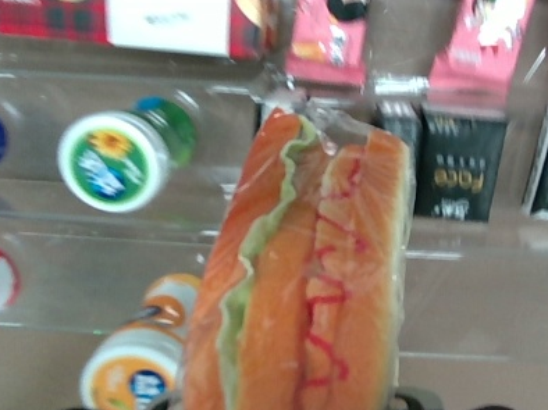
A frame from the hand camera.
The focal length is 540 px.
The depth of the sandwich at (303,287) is 11.9 centimeters.
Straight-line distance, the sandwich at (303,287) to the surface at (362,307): 1.4 centimeters.
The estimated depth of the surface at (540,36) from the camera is 39.9 centimeters.
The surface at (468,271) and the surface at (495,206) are 10.6 centimeters apart.
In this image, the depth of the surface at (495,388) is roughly 51.2 centimeters.
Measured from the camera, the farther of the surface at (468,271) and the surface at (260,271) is the surface at (468,271).
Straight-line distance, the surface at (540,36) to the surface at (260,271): 38.1 centimeters.
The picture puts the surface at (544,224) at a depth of 34.5 centimeters.
